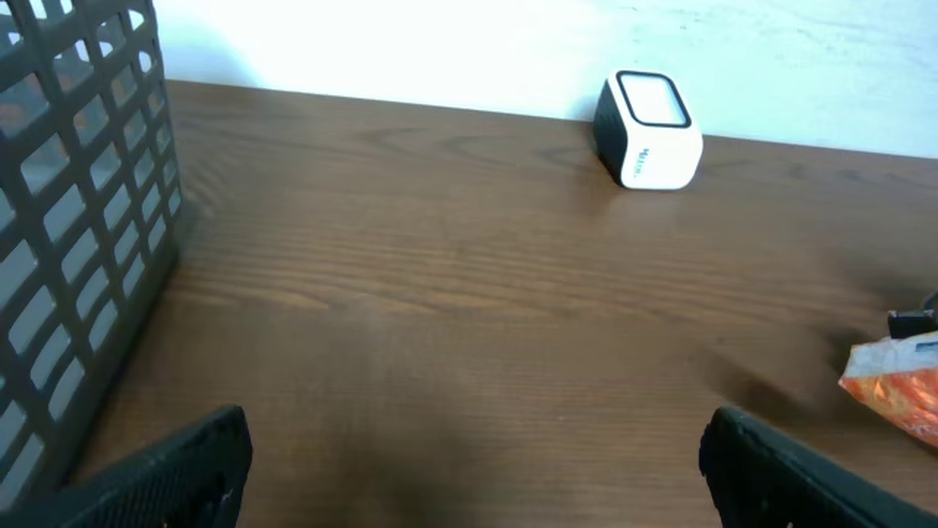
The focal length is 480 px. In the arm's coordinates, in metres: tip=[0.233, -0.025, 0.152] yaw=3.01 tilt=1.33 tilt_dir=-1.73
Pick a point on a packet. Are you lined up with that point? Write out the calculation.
Packet: pixel (897, 385)
Going straight down, the gripper lands: below the image
Error right in the image ≈ 0.247 m
Error up in the image ≈ 0.103 m
Image right, in the arm's axes = (cos(yaw), sin(yaw)) = (cos(3.01), sin(3.01)) = (-0.991, 0.131)
Image up, in the arm's axes = (-sin(yaw), cos(yaw)) = (-0.131, -0.991)
Move = error right * image right + error up * image up = 0.247 * (-0.991, 0.131) + 0.103 * (-0.131, -0.991) = (-0.258, -0.070) m
Target = tip + move = (0.233, -0.025) + (-0.258, -0.070) = (-0.025, -0.095) m
Distance to move = sqrt((-0.258)^2 + (-0.070)^2) = 0.267 m
Lined up (within 0.02 m)? 0.267 >= 0.02, so no
